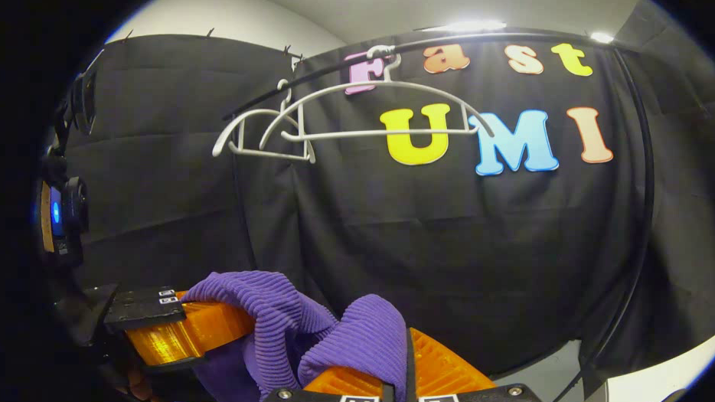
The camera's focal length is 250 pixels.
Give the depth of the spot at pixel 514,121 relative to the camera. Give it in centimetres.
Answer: about 80.0 cm
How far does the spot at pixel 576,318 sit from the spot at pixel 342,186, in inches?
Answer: about 52.2 in
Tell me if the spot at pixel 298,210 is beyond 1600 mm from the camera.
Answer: no
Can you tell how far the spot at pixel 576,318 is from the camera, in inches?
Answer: about 25.7 in
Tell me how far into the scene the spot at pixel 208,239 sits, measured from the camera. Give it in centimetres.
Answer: about 80.7 cm
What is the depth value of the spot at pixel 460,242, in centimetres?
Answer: about 87.0 cm
